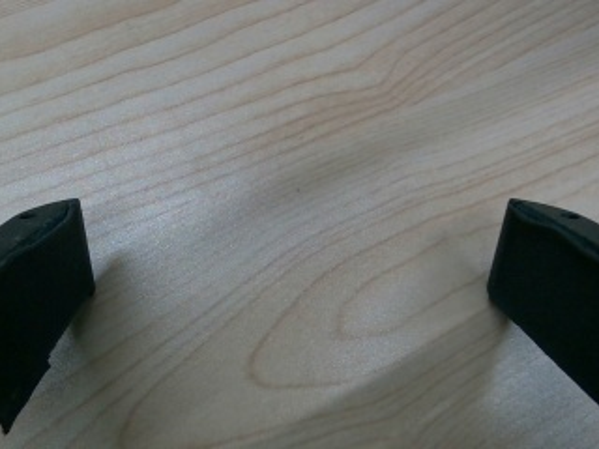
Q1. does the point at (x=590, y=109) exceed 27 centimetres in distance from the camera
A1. no

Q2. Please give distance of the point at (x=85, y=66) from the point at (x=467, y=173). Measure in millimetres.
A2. 123 millimetres

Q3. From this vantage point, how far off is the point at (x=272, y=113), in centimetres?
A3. 13 centimetres

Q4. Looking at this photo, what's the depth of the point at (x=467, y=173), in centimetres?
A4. 13 centimetres

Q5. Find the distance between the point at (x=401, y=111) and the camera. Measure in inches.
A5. 5 inches

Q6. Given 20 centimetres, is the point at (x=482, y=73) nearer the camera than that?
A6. yes

